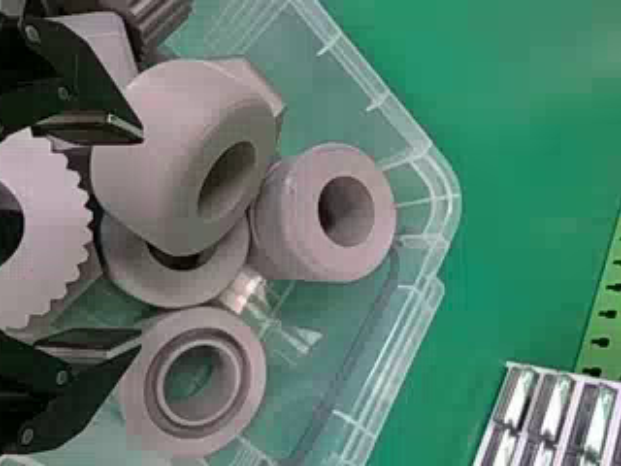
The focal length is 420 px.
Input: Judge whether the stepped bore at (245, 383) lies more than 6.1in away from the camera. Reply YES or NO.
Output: YES
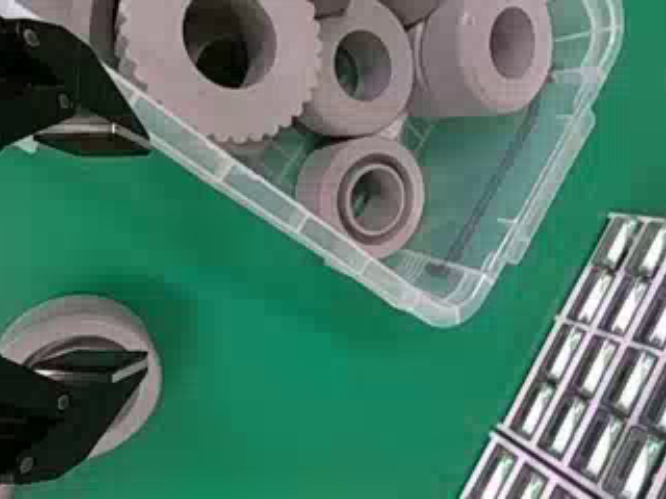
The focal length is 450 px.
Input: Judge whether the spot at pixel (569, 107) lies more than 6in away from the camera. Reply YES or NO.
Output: YES
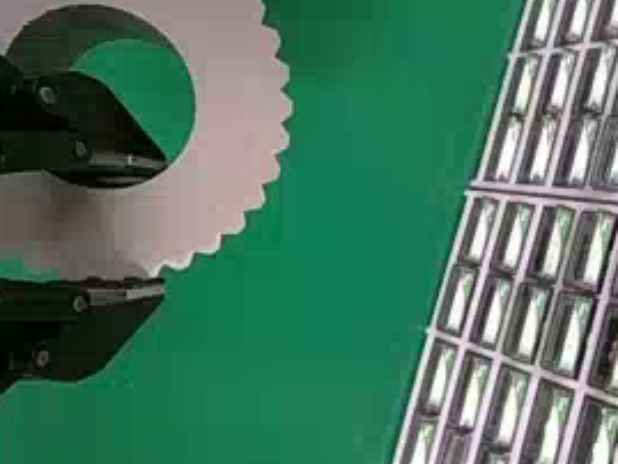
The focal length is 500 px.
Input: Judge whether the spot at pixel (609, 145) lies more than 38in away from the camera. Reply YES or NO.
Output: NO
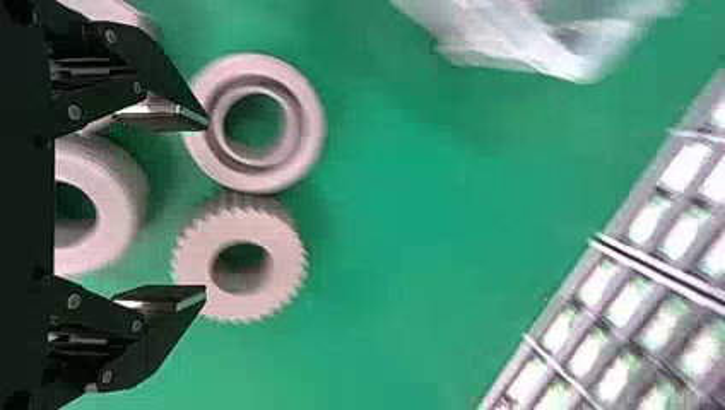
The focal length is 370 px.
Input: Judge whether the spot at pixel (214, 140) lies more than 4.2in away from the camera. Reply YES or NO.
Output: YES
